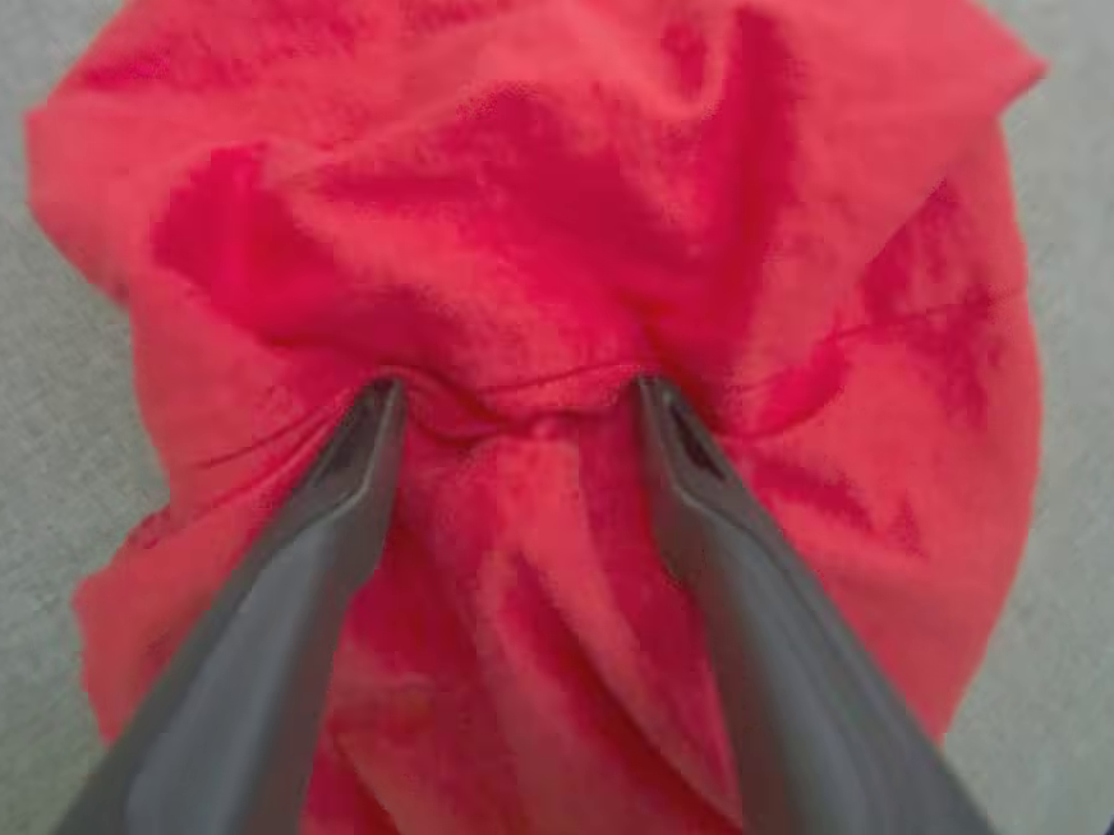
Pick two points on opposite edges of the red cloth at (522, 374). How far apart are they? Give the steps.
Actual span ≈ 14.2 cm
Endpoints: (136, 374), (1036, 374)
Apparent span = 1036 − 136 = 900 px
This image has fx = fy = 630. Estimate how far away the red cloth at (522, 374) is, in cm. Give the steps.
Depth = focal length × actual span / apparent span = 630 × 14.2 / 900 = 9.9 cm
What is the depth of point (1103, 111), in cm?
19.8
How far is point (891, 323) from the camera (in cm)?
10.1
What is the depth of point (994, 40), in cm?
9.5
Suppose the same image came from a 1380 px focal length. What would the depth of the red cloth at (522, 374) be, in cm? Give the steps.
Depth = focal length × actual span / apparent span = 1380 × 14.2 / 900 = 21.8 cm
